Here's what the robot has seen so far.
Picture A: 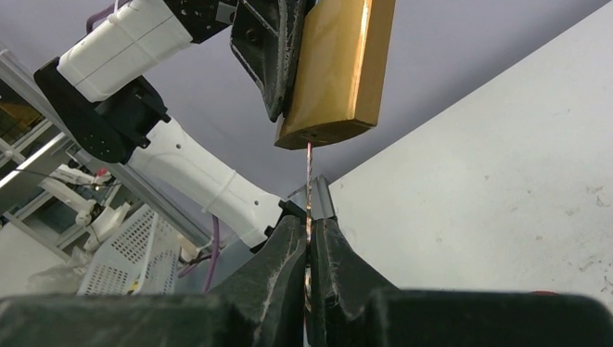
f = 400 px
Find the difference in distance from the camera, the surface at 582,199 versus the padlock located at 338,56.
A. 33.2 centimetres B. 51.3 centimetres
A. 33.2 centimetres

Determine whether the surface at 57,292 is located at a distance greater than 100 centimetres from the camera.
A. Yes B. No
A. Yes

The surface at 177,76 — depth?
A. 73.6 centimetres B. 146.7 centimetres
A. 73.6 centimetres

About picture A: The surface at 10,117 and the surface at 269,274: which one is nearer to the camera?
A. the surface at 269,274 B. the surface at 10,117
A. the surface at 269,274

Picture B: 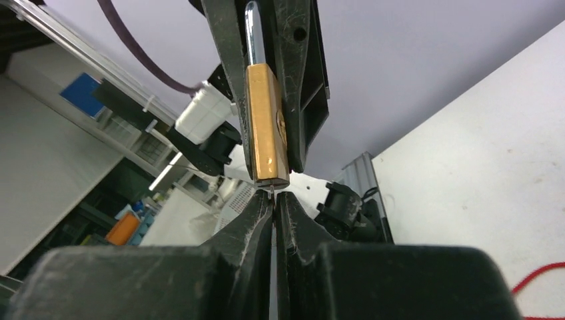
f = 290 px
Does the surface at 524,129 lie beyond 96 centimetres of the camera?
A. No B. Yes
A. No

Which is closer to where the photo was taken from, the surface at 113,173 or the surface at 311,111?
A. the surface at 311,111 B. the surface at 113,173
A. the surface at 311,111

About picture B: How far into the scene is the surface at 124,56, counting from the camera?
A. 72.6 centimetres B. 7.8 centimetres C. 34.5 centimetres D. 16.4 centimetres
A. 72.6 centimetres

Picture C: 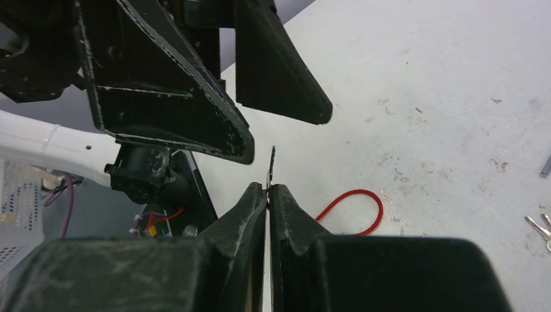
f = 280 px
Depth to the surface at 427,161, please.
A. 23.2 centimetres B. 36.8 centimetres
B. 36.8 centimetres

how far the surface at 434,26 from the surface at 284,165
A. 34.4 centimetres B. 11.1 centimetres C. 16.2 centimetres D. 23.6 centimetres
A. 34.4 centimetres

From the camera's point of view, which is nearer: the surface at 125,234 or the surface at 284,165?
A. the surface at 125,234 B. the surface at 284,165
B. the surface at 284,165

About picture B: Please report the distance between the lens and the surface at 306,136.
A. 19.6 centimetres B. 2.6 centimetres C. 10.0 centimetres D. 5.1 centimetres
A. 19.6 centimetres

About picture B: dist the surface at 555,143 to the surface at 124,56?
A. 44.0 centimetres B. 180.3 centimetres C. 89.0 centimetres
C. 89.0 centimetres

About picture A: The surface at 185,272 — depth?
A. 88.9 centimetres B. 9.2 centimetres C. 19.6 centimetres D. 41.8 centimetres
A. 88.9 centimetres

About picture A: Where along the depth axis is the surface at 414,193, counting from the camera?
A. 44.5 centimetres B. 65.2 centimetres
B. 65.2 centimetres

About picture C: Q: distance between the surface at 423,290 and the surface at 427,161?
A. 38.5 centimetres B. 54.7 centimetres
A. 38.5 centimetres

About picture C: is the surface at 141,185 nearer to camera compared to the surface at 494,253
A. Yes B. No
B. No

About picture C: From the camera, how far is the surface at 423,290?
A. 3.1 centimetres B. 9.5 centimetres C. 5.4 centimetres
A. 3.1 centimetres

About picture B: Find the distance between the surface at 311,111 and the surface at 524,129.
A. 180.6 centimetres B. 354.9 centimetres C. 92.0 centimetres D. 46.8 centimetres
D. 46.8 centimetres

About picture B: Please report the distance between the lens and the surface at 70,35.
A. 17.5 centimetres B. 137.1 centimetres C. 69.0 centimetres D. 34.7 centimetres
C. 69.0 centimetres

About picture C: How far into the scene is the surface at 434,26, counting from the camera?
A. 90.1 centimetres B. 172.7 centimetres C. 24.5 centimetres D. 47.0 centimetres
D. 47.0 centimetres

